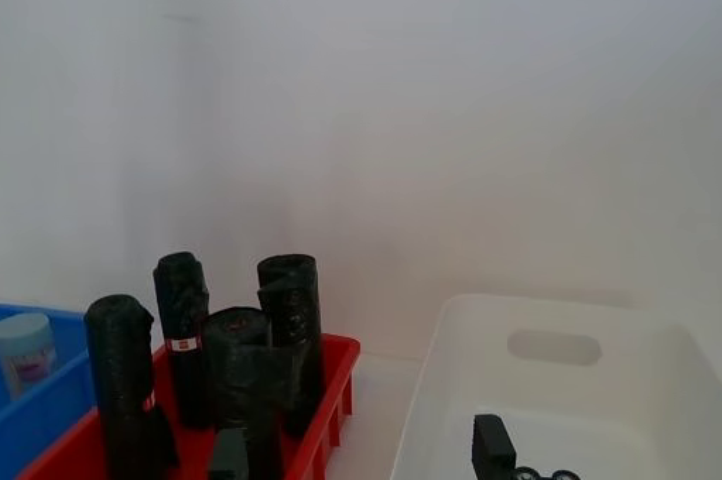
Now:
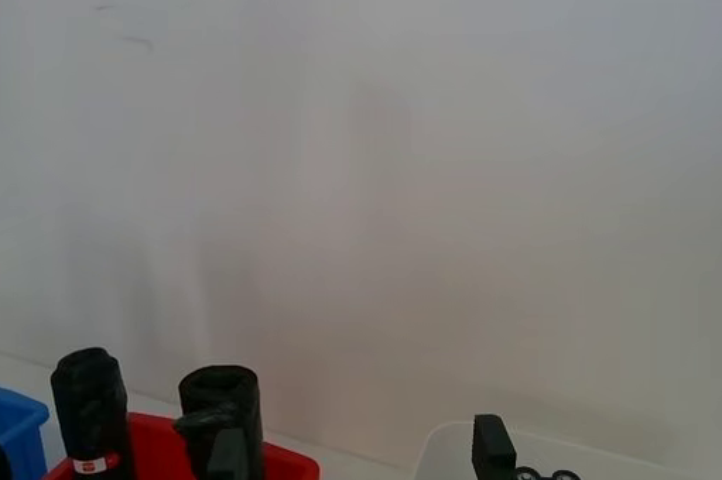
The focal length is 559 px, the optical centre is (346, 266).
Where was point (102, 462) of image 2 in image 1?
[193, 341]
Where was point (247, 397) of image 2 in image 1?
[310, 271]
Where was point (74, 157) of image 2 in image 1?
[130, 122]
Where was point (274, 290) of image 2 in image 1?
[306, 219]
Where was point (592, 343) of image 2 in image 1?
[562, 233]
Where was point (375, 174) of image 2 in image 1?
[386, 113]
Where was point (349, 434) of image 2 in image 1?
[373, 337]
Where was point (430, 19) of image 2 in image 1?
out of view
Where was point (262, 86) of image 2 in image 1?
[292, 50]
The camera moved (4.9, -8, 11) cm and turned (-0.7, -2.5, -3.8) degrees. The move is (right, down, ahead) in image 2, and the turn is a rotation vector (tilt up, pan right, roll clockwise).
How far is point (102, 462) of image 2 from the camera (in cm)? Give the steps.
Match in image 1: (193, 341)
Lens distortion: small
With the camera's turn undone = (193, 341) rotated by (0.7, 2.5, 3.8) degrees = (215, 324)
Disparity in y = 324 - 462 = -138 px
Pixels from centre = 324 - 266 = 58 px
Depth = (focal length * move down - pixels from centre * move ahead) / disparity = (559 * (-8) - 58 * 11) / (-138) = (-4472 - 638) / (-138) = -5110 / (-138) = 37.0 cm
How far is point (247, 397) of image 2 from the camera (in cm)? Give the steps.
Match in image 1: (310, 271)
Lens distortion: small
With the camera's turn undone = (310, 271) rotated by (0.7, 2.5, 3.8) degrees = (334, 263)
Disparity in y = 263 - 397 = -134 px
Pixels from centre = 263 - 266 = -3 px
Depth = (focal length * move down - pixels from centre * move ahead) / disparity = (559 * (-8) - (-3) * 11) / (-134) = (-4472 - (-33)) / (-134) = -4439 / (-134) = 33.1 cm
